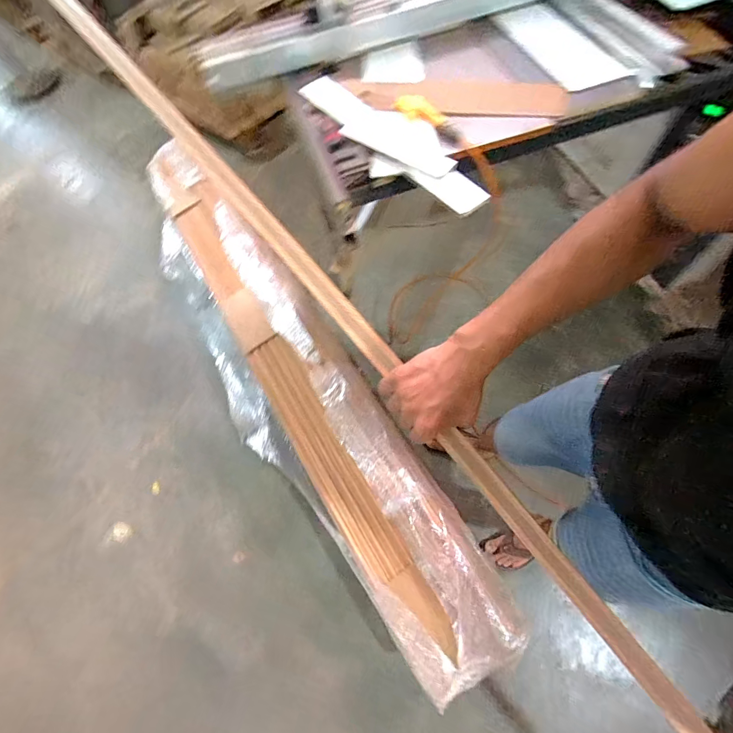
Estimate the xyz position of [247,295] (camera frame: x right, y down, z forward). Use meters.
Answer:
(-0.449, -0.270, 1.372)

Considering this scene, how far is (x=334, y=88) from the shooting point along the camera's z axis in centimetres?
89.9

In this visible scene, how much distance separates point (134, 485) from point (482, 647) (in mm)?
1280

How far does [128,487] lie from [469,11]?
6.165 feet

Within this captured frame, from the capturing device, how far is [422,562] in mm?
915

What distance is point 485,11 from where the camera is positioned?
981mm

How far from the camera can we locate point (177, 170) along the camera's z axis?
1590mm

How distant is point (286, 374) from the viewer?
1229mm

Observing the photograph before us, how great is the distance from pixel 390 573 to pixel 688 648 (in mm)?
868

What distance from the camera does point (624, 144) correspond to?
5.017 feet

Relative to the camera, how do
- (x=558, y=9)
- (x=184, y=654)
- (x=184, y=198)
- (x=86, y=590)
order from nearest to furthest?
(x=558, y=9), (x=184, y=654), (x=86, y=590), (x=184, y=198)

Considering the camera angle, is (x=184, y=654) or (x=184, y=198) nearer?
(x=184, y=654)

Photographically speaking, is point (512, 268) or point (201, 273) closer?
point (201, 273)

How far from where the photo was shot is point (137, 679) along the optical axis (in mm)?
1099

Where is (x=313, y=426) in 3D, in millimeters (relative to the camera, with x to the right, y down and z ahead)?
(-170, 191, 1160)

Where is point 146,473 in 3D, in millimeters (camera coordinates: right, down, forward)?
(-841, 408, 1389)

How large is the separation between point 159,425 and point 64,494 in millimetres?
417

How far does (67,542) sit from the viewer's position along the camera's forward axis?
1.332 m

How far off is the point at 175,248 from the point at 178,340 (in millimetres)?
441

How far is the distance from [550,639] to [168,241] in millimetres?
2076

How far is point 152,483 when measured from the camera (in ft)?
4.406

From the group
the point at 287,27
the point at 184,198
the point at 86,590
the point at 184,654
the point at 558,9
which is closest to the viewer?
the point at 287,27

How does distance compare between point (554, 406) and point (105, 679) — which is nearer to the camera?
point (554, 406)
